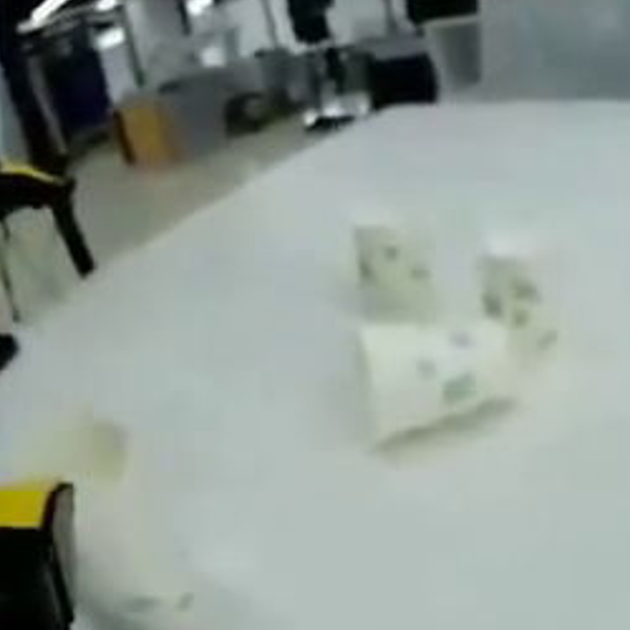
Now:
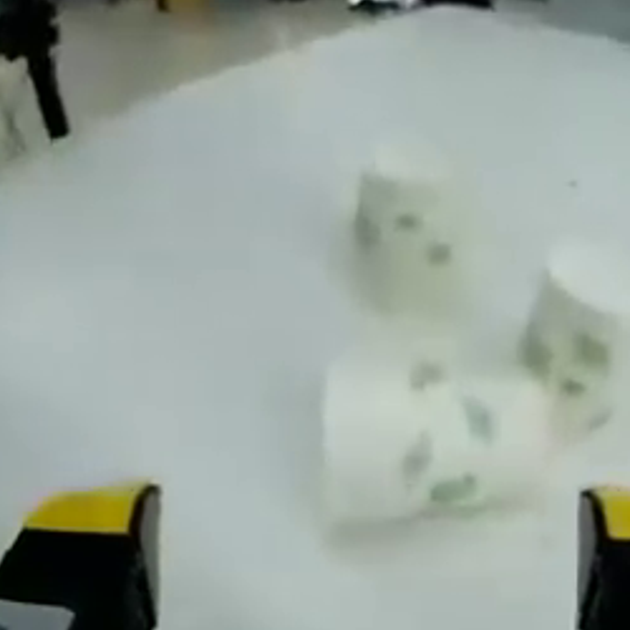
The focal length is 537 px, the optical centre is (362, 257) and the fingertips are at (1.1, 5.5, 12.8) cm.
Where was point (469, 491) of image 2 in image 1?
[469, 391]
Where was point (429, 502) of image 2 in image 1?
[445, 406]
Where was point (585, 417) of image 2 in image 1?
[535, 338]
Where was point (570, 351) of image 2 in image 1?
[512, 295]
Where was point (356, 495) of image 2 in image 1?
[399, 407]
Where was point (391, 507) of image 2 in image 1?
[420, 408]
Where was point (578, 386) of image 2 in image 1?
[523, 317]
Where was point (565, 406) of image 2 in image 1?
[519, 334]
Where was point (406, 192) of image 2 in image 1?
[387, 232]
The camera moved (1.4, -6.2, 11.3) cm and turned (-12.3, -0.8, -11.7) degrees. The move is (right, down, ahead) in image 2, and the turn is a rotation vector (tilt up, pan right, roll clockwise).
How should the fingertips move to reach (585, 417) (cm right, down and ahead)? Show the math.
Match in image 1: (535, 338)
Lens distortion: significant, but it mostly cancels in the depth
With the camera's turn undone = (535, 338) rotated by (12.3, 0.8, 11.7) degrees = (532, 257)
Parallax in y = 257 − 417 = -160 px
Pixels from centre = 257 − 257 = 0 px
Depth = (focal length × move down − pixels from centre × move ahead) / parallax = (537 × (-6.2) − 0 × 11.3) / (-160) = (-3329.4 − 0) / (-160) = -3329.4 / (-160) = 20.8 cm
Right of the camera ≈ 9.5 cm
Down from the camera ≈ 6.8 cm
Offset = (right, down, depth) − fingertips = (9.5, 6.8, 20.8) − (1.1, 5.5, 12.8) = (8.4, 1.3, 8.0) cm
Would closing now pinch that exact spot? no
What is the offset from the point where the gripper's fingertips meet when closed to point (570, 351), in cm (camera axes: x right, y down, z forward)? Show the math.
Match in image 1: (512, 295)
Lens distortion: significant, but it mostly cancels in the depth
With the camera's turn undone = (512, 295) rotated by (12.3, 0.8, 11.7) degrees = (521, 211)
Parallax in y = 211 − 351 = -140 px
Pixels from centre = 211 − 257 = -46 px
Depth = (focal length × move down − pixels from centre × move ahead) / parallax = (537 × (-6.2) − (-46) × 11.3) / (-140) = (-3329.4 − (-519.8)) / (-140) = -2809.6 / (-140) = 20.1 cm
Right of the camera ≈ 8.3 cm
Down from the camera ≈ 3.8 cm
Offset = (right, down, depth) − fingertips = (8.3, 3.8, 20.1) − (1.1, 5.5, 12.8) = (7.2, -1.7, 7.3) cm
Would closing now pinch that exact spot? no
